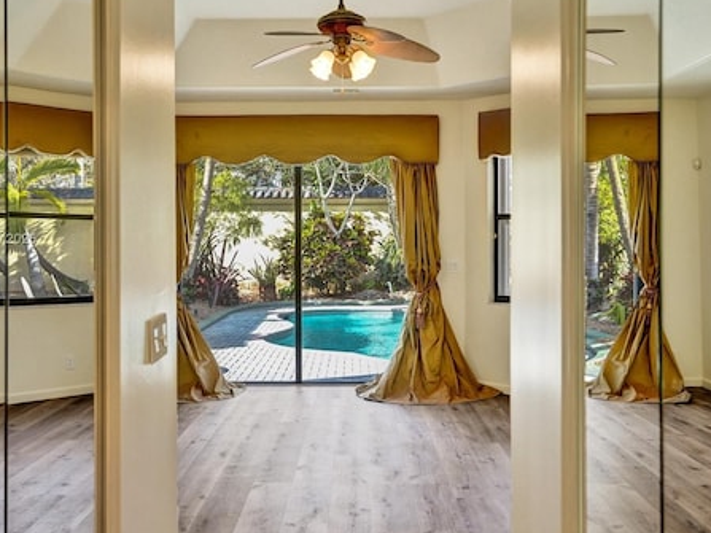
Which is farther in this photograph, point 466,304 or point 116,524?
point 466,304

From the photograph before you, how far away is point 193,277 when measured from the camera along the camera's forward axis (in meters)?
5.47

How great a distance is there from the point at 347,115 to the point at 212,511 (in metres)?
3.43

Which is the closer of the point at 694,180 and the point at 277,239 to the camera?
the point at 694,180

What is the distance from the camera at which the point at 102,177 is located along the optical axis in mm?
1218

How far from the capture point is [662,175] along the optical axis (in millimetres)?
954

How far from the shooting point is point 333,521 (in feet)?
9.30

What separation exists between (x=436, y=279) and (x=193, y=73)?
2.69 meters

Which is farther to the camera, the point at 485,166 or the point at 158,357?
the point at 485,166

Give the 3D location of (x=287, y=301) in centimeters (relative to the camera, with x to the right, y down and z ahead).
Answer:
(-65, 33, 560)

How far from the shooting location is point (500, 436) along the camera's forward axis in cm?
411

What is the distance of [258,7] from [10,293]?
12.1 ft

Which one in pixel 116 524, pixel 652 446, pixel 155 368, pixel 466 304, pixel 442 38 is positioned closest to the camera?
pixel 652 446

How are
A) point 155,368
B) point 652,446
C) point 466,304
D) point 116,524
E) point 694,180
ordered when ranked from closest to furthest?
point 694,180 → point 652,446 → point 116,524 → point 155,368 → point 466,304

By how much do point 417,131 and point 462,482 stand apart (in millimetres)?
2995

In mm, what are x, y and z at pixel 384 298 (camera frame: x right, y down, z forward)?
(266, 295, 5593)

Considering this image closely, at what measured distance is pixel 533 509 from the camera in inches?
61.3

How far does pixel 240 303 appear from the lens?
5575mm

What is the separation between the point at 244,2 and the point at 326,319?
113 inches

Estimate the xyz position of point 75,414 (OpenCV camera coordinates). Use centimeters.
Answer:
(-56, 29, 118)

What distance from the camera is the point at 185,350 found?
519 cm

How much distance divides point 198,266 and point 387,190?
189 centimetres

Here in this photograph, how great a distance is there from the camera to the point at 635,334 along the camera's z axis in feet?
3.72
